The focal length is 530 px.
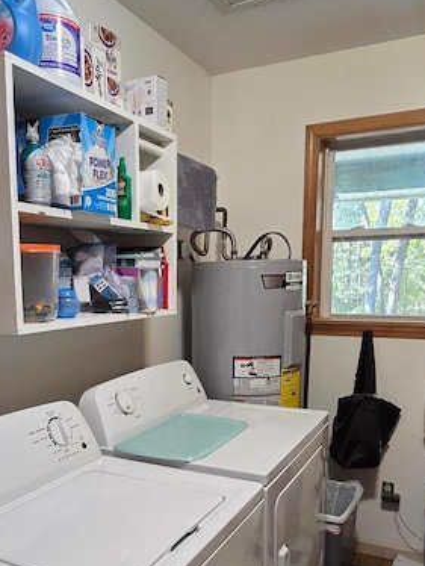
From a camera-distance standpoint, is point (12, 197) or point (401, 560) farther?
point (401, 560)

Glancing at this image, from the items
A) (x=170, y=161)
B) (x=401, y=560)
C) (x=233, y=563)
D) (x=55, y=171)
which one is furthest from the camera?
(x=401, y=560)

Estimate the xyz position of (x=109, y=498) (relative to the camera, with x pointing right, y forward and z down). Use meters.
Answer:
(-0.25, 1.19, 0.52)

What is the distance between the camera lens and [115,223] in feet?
5.23

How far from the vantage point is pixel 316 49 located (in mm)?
2712

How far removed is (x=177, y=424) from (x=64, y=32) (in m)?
1.19

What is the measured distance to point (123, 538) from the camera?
0.99m

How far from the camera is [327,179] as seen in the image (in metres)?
2.87

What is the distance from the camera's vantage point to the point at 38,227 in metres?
1.70

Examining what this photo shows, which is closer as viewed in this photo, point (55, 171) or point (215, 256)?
point (55, 171)

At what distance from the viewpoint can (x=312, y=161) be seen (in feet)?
9.08

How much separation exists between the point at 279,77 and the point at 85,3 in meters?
1.13

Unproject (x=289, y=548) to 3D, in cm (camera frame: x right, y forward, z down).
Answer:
(23, 149, 80)

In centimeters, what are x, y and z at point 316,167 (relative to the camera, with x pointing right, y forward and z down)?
(50, 278, -53)

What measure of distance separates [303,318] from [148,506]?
4.97 feet

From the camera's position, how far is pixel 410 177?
2.75 meters

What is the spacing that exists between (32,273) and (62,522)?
66 centimetres

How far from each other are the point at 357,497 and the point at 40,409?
1589 millimetres

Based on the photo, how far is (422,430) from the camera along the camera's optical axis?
2554mm

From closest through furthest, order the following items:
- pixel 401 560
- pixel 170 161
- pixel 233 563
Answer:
pixel 233 563
pixel 170 161
pixel 401 560

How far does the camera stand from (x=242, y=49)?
2681 mm

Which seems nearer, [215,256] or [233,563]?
[233,563]

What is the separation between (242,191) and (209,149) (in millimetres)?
292
